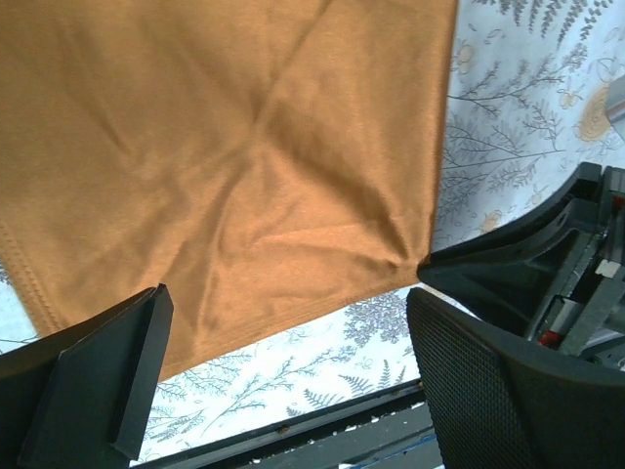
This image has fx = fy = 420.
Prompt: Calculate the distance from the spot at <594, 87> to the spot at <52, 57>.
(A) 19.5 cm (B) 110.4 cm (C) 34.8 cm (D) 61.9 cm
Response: (C) 34.8 cm

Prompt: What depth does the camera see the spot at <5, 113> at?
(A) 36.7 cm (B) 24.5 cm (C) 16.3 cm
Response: (C) 16.3 cm

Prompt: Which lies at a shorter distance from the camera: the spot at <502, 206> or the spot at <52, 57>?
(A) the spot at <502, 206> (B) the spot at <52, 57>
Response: (B) the spot at <52, 57>

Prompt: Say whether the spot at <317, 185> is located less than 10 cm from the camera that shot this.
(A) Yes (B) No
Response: (B) No

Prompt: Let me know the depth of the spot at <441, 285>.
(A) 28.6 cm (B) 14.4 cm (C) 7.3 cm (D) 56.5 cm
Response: (A) 28.6 cm

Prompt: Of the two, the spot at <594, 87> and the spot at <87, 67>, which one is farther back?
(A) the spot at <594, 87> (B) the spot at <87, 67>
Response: (A) the spot at <594, 87>

